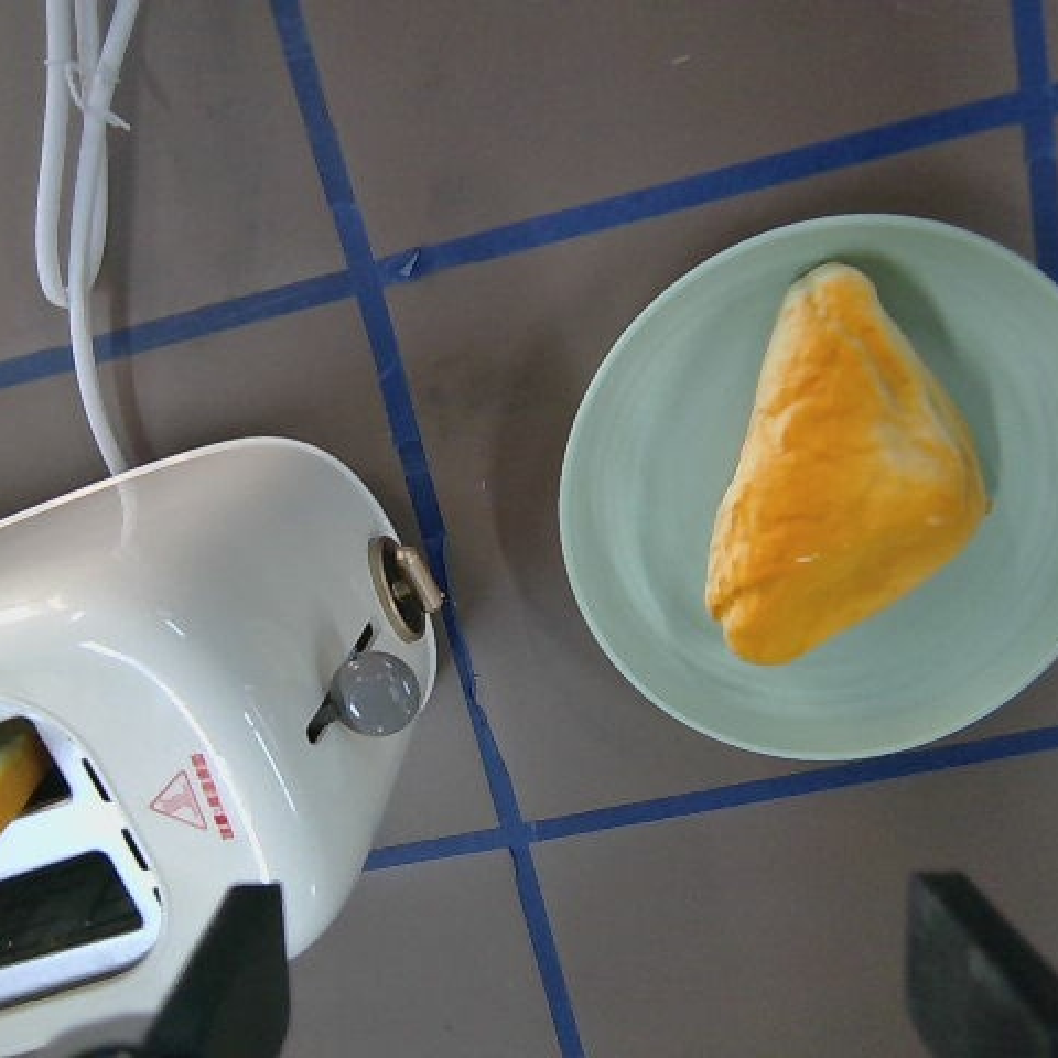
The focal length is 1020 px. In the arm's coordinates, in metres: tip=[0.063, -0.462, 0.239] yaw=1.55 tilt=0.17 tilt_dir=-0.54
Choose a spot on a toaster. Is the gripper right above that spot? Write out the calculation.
Toaster: pixel (184, 618)
Going straight down, the gripper lands at: (600, 536)
Error right in the picture ≈ -0.102 m
Error up in the picture ≈ 0.015 m, after correcting for the viewing angle (in raw pixels, the point is below the landing spot)
Picture right, in the arm's axes = (cos(yaw), sin(yaw)) = (cos(1.55), sin(1.55)) = (0.021, 1.000)
Picture up, in the arm's axes = (-sin(yaw), cos(yaw)) = (-1.000, 0.021)
Move = error right * picture right + error up * picture up = -0.102 * (0.021, 1.000) + 0.015 * (-1.000, 0.021) = (-0.017, -0.102) m
New position = tip + move = (0.063, -0.462) + (-0.017, -0.102) = (0.046, -0.564) m
Length of the move = sqrt((-0.017)^2 + (-0.102)^2) = 0.103 m
Lined up (within 0.02 m)? 0.103 >= 0.02, so no
